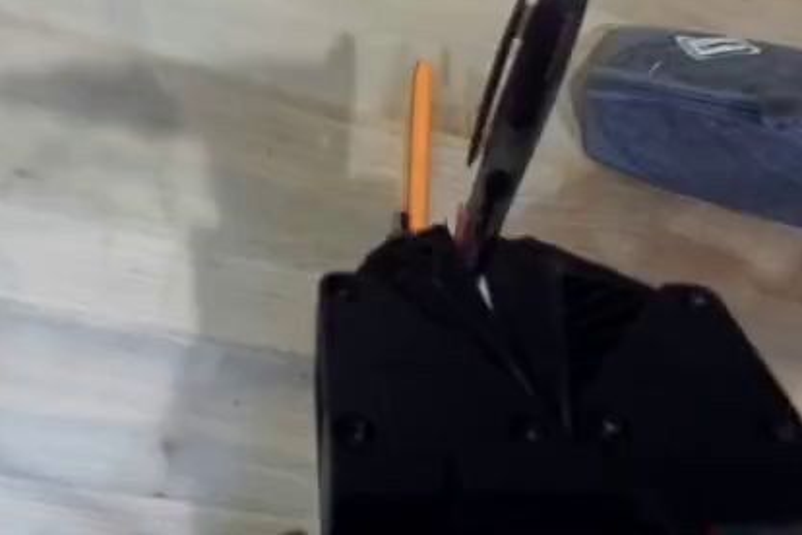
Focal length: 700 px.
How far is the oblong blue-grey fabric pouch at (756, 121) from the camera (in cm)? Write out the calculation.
Real size: about 8.8 cm
Edges: (740, 209), (772, 43)
Size in the image = sqrt((772 - 740)^2 + (209 - 43)^2) = 169 px
Distance from the camera = focal length * real size / size in the image = 700 * 8.8 / 169 = 36.4 cm
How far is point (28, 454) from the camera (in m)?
0.369
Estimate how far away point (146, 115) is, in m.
0.365
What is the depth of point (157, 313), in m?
0.376
